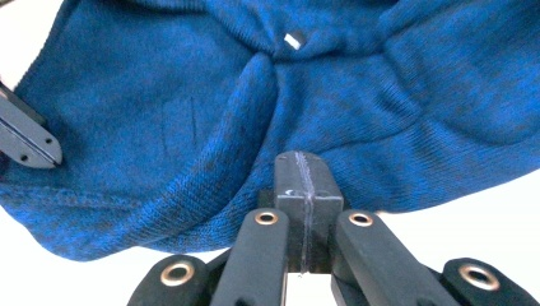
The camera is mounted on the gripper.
**Say how far the spot at pixel column 404, row 279 is from the spot at pixel column 527, row 143.
Options: 0.086 metres | 0.051 metres | 0.018 metres | 0.030 metres**
0.086 metres

**Say how far the spot at pixel column 161, row 70 is from the spot at pixel column 178, row 66.**
0.009 metres

**Say how far the spot at pixel column 124, row 112 is from the spot at pixel column 482, row 148.
Options: 0.227 metres | 0.152 metres**
0.152 metres

**what is distance of the spot at pixel column 527, row 143 to the camera
Options: 0.029 metres | 0.043 metres | 0.065 metres | 0.097 metres**
0.097 metres

**Tell me the distance from the viewpoint to the spot at pixel column 404, row 279.
Options: 0.050 metres | 0.101 metres**
0.050 metres

**whether the spot at pixel column 482, row 148 is farther from the viewer than the spot at pixel column 178, row 66
Options: No | Yes**
No

**Which lies at a shorter distance from the camera: the spot at pixel column 161, row 70 or the spot at pixel column 353, row 97?
Options: the spot at pixel column 353, row 97 | the spot at pixel column 161, row 70**
the spot at pixel column 353, row 97

**What's the depth to the spot at pixel column 124, row 112?
Options: 0.134 metres | 0.070 metres | 0.255 metres | 0.487 metres**
0.134 metres

